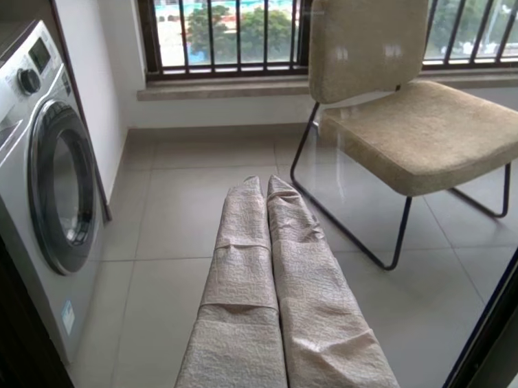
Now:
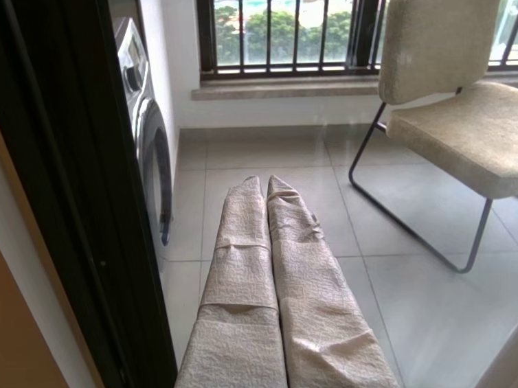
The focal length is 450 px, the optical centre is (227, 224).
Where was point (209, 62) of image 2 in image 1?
[154, 62]
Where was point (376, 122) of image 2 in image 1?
[312, 121]
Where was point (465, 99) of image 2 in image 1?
[397, 98]
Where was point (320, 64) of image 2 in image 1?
[264, 64]
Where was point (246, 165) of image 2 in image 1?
[193, 165]
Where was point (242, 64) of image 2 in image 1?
[187, 65]
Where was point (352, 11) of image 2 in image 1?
[293, 12]
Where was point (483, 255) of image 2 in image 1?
[411, 253]
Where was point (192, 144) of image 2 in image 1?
[139, 144]
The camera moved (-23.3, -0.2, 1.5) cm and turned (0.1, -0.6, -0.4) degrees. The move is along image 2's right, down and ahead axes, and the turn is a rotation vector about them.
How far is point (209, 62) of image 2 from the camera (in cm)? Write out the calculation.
In image 1: (154, 62)
Lens distortion: small
Without the rotation = (154, 62) rotated by (-0.1, 0.6, 0.4) degrees = (160, 63)
Disparity in x = 160 - 209 = -49 px
Pixels from centre = 160 - 227 = -67 px
Depth = (focal length × move right - pixels from centre × move ahead) / disparity = (450 × (-23.3) - (-67) × 1.5) / (-49) = (-10485 - (-100.5)) / (-49) = -10384.5 / (-49) = 211.9 cm
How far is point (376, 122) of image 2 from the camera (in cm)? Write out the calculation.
In image 1: (312, 121)
Lens distortion: small
Without the rotation = (312, 121) rotated by (-0.1, 0.6, 0.4) degrees = (318, 122)
Disparity in x = 318 - 376 = -58 px
Pixels from centre = 318 - 227 = 91 px
Depth = (focal length × move right - pixels from centre × move ahead) / disparity = (450 × (-23.3) - 91 × 1.5) / (-58) = (-10485 - 136.5) / (-58) = -10621.5 / (-58) = 183.1 cm
